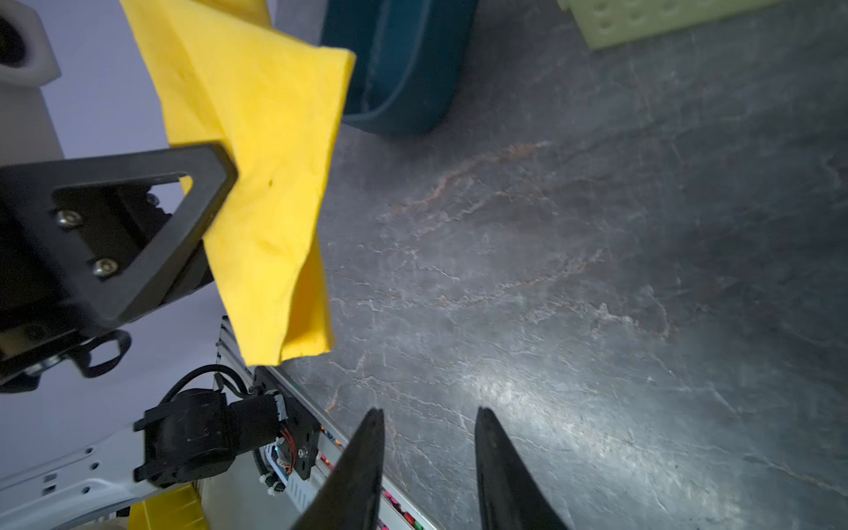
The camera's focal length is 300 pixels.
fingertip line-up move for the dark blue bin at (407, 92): 1.3 centimeters left / 8.9 centimeters up.
